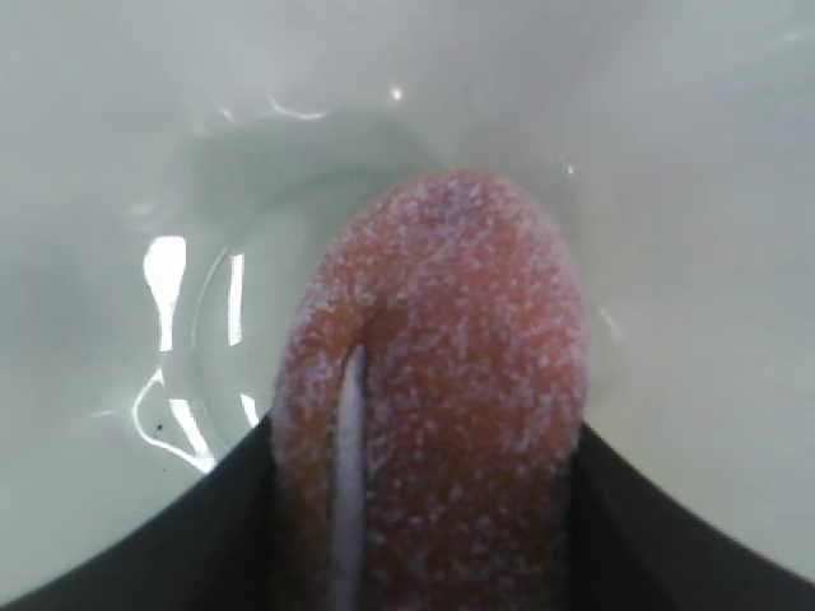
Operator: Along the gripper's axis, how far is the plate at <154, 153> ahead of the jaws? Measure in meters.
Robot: 0.033
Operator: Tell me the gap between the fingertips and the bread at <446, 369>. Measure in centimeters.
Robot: 3.4
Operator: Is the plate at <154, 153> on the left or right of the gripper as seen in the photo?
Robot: left
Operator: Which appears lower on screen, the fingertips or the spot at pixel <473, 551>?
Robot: the spot at pixel <473, 551>
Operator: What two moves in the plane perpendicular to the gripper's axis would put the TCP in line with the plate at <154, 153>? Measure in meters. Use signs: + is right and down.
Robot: -0.056, -0.051
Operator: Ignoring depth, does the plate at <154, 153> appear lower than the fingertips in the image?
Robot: no
